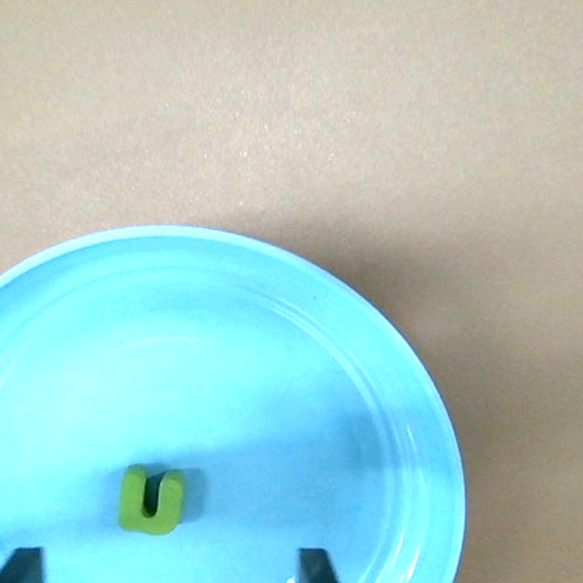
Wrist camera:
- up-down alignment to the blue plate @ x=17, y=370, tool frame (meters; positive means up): 0.05
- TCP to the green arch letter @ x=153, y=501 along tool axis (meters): 0.06
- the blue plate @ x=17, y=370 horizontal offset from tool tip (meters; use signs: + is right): -0.06
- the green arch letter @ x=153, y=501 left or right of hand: left
